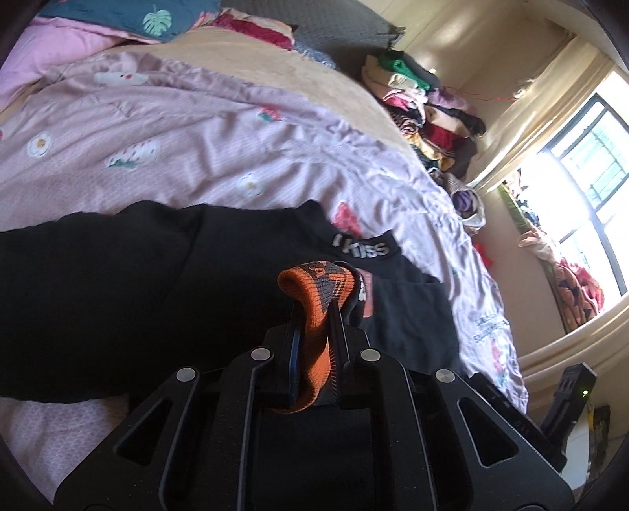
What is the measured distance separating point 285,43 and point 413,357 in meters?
1.543

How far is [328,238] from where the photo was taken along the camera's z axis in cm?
26.7

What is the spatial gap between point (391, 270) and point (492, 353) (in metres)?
0.346

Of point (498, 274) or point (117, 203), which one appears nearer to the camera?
point (117, 203)

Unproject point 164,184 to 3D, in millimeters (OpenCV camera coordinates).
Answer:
(-147, -65, 199)

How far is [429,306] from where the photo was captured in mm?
310

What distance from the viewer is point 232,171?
10.34 inches

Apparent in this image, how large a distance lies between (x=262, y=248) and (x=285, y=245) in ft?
0.084

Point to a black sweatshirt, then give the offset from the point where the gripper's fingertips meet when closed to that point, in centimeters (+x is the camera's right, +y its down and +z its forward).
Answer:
(138,283), offset (-12.1, -1.2, 0.4)

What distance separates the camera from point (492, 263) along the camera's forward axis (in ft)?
4.754

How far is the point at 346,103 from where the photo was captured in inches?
31.69

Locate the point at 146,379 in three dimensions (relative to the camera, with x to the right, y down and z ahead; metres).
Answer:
(-0.104, 0.080, 0.108)

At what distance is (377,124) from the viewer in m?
0.854

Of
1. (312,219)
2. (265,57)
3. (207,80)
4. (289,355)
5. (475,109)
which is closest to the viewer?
(289,355)

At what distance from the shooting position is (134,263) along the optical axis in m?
0.138

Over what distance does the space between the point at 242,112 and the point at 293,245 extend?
0.260m

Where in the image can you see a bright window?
(582,165)

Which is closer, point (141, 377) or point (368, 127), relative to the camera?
point (141, 377)

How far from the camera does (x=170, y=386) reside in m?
0.055
